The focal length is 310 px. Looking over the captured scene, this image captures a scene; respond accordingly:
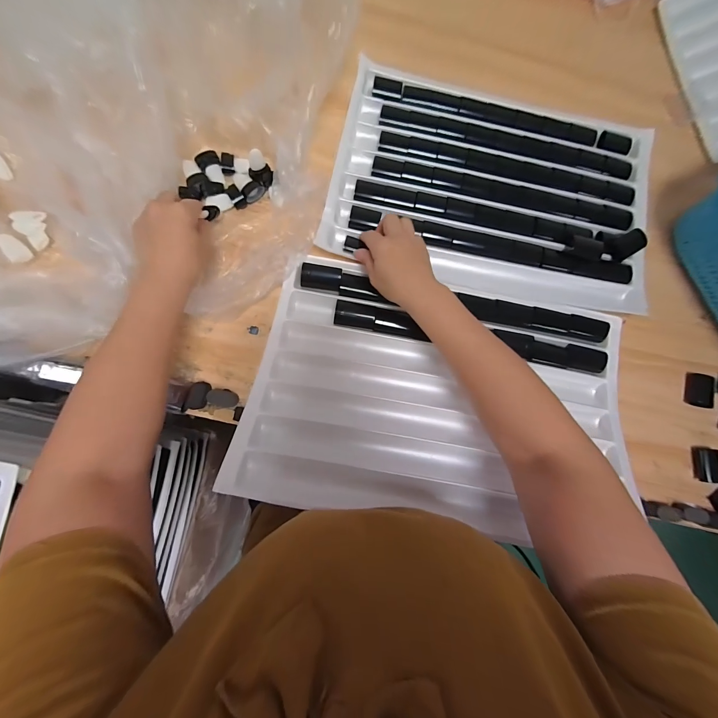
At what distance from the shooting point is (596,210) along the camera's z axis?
0.506 metres

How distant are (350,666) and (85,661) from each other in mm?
149

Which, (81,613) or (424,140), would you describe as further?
(424,140)

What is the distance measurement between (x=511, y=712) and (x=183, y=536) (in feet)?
2.224

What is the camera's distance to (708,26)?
55.1 centimetres

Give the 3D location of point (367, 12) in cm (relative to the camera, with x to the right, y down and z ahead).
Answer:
(1.6, -68.6, 60.6)

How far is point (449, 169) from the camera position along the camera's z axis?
1.566ft

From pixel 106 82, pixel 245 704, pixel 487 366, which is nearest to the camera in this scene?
pixel 245 704

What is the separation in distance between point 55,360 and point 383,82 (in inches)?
24.86

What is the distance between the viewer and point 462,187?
18.75 inches

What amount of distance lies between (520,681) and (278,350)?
36.8cm

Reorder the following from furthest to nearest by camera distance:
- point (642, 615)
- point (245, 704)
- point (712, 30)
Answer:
point (712, 30)
point (642, 615)
point (245, 704)

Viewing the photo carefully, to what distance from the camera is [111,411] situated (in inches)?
11.11

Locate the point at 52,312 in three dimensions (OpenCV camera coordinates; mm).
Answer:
(-405, -62, 404)

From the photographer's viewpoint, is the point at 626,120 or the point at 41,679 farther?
the point at 626,120

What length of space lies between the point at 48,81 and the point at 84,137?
5.6 centimetres

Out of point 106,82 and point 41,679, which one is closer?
point 41,679

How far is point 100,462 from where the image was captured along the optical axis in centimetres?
26.0

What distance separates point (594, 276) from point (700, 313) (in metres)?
0.170

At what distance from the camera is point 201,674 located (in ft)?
0.548

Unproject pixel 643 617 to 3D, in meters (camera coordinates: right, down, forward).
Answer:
(0.171, 0.155, 0.184)

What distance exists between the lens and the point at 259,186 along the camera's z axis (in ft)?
1.522

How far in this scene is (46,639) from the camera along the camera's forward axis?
17.2cm
